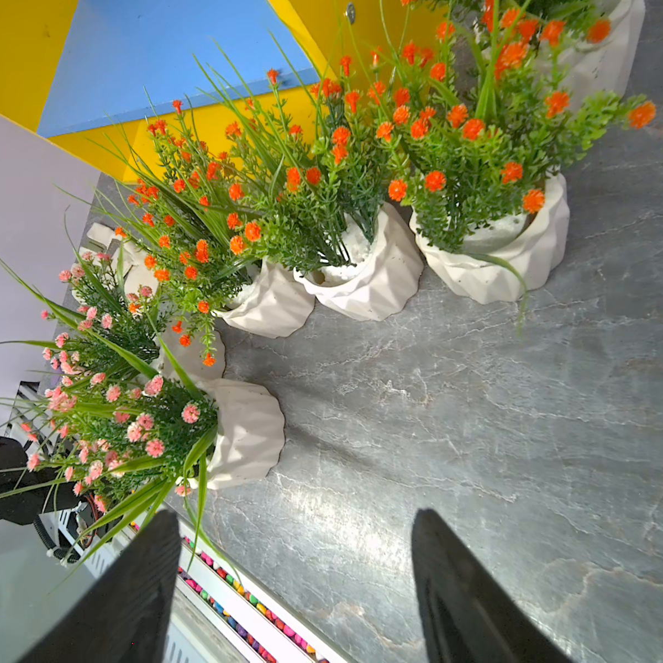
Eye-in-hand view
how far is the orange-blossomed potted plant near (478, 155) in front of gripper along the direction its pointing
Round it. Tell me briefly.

The orange-blossomed potted plant near (478, 155): 0.12 meters.

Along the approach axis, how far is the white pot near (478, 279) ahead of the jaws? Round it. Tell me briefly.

0.16 meters in the pointing direction.

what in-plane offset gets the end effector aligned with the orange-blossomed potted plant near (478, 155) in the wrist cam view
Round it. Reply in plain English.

Needs 0.08 meters to the right and 0.08 meters up to point at the orange-blossomed potted plant near (478, 155).

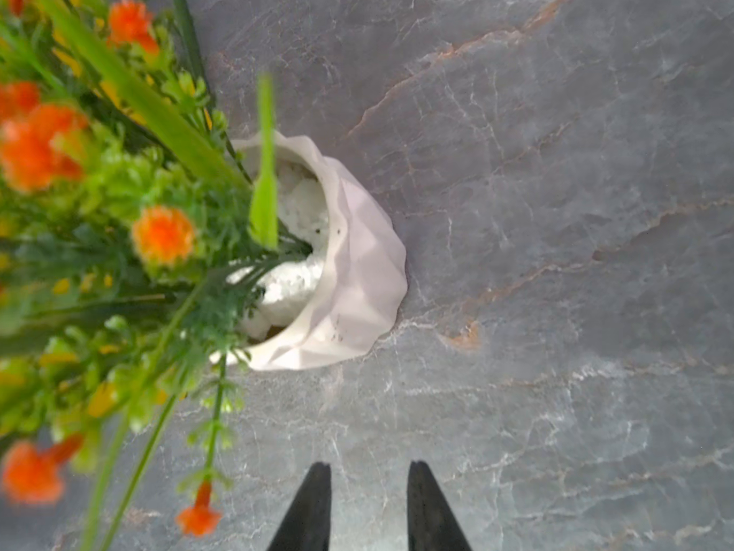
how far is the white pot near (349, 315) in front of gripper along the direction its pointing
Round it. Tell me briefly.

The white pot near (349, 315): 0.06 meters.

